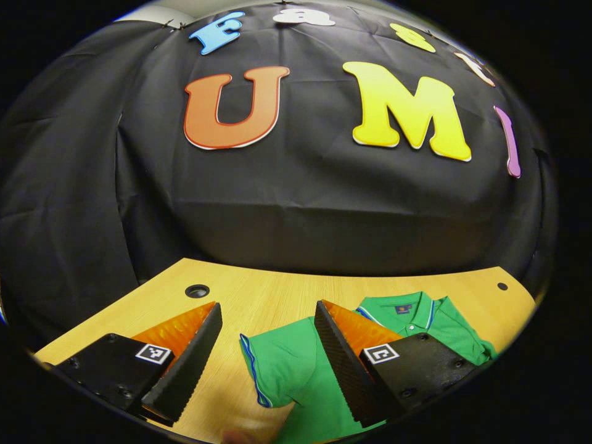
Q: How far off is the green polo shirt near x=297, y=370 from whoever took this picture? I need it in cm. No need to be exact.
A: That's 17 cm.
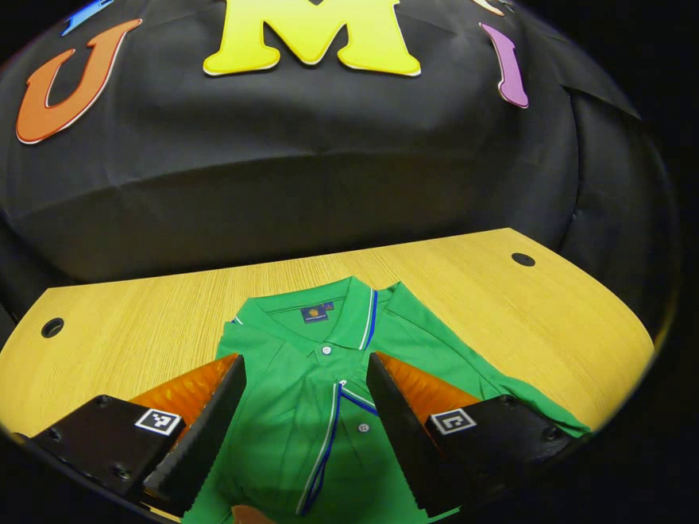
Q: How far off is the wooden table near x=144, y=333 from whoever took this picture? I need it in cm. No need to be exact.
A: That's 20 cm.
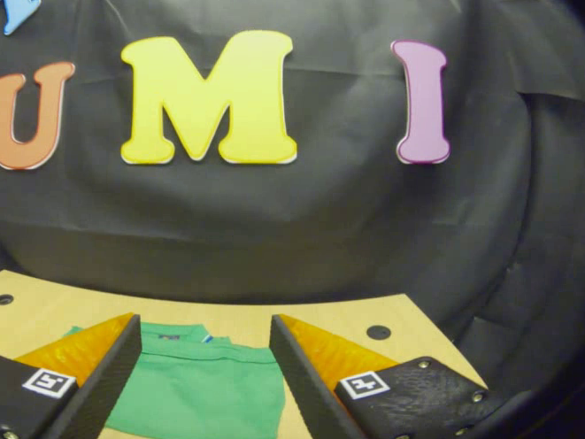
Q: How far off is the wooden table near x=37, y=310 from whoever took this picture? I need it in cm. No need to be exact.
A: That's 40 cm.
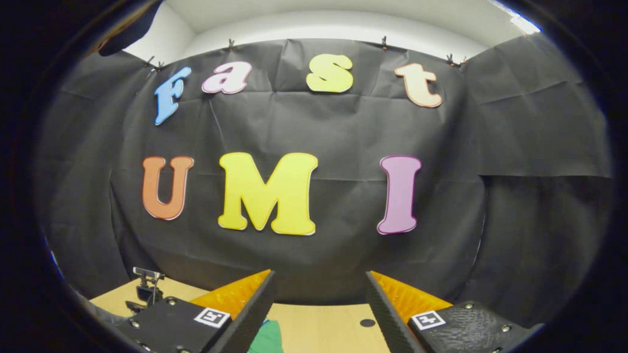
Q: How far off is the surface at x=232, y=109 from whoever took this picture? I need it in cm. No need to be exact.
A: That's 70 cm.
